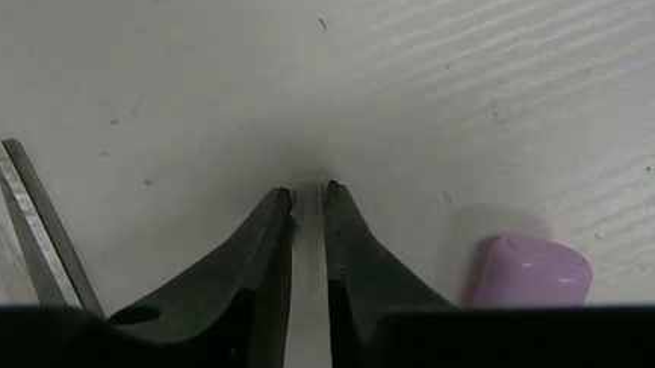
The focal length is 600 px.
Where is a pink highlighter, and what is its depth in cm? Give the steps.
Location: (528, 270)
Edge pixels: (480, 271), (590, 271)
Size in the image = 590 - 480 = 110 px
Actual size: about 2.5 cm
Depth = focal length * actual size / size in the image = 600 * 2.5 / 110 = 13.6 cm
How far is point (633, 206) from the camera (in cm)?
14.6
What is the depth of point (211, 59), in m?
0.15
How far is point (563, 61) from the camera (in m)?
0.14
